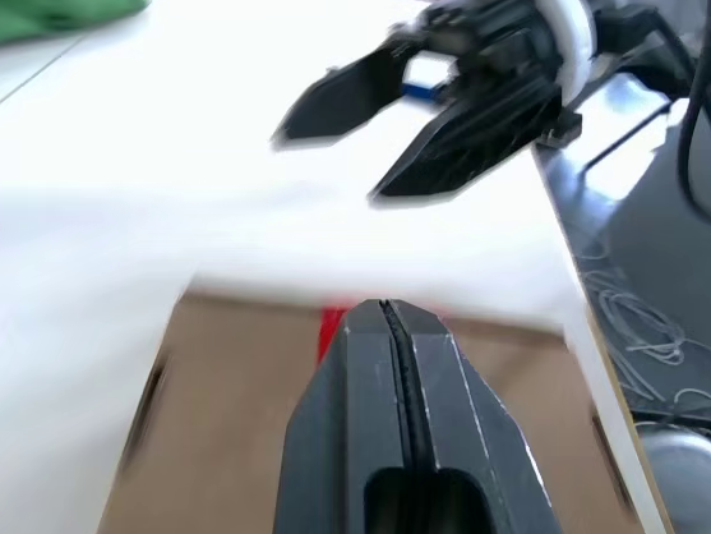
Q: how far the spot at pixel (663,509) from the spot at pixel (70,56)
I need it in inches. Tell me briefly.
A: Approximately 19.9 inches.
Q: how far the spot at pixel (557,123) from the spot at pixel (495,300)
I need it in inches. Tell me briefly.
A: Approximately 4.4 inches.
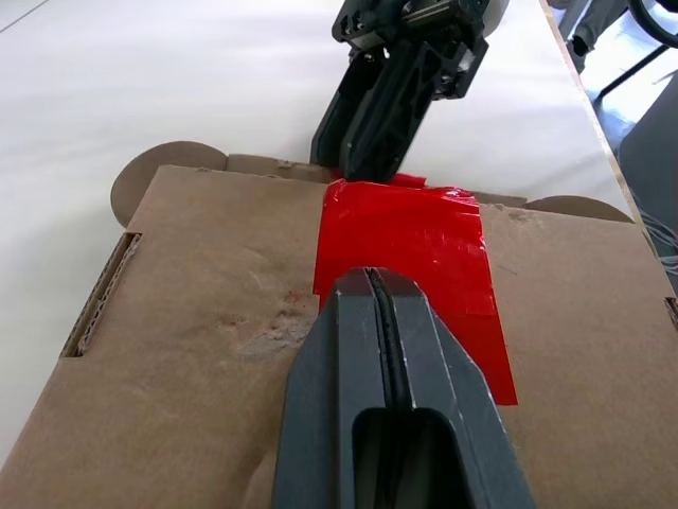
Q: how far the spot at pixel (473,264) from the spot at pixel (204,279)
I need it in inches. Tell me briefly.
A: Approximately 2.8 inches.
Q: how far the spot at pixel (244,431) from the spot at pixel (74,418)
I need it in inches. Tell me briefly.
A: Approximately 1.4 inches.
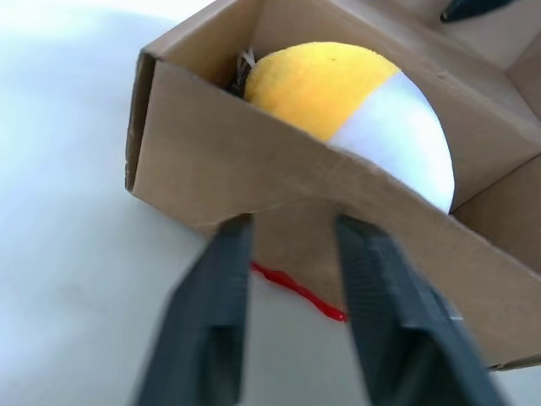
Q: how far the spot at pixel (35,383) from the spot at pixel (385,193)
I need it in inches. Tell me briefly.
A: Approximately 4.2 inches.
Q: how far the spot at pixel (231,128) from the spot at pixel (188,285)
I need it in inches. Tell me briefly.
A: Approximately 1.6 inches.
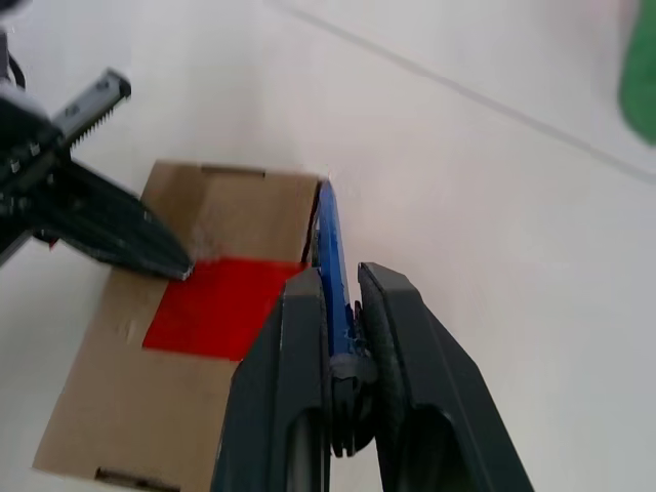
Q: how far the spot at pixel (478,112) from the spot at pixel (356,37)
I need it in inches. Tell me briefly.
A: Approximately 4.8 inches.
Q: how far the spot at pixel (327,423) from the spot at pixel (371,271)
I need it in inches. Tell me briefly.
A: Approximately 1.5 inches.
